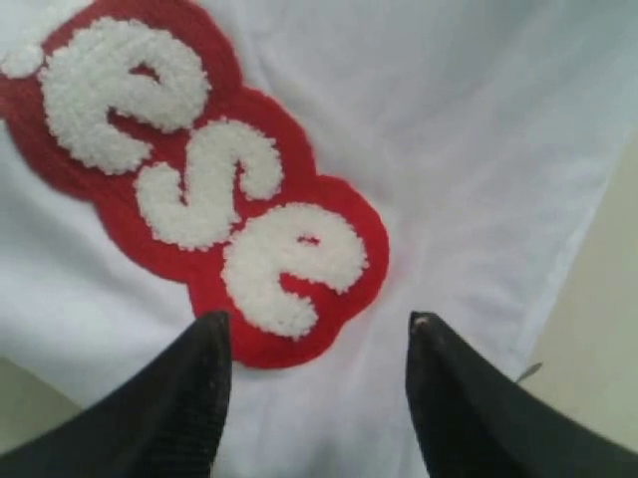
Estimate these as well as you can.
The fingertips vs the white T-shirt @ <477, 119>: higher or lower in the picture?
lower
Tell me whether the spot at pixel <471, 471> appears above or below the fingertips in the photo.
below
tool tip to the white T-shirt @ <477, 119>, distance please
around 10.3 centimetres
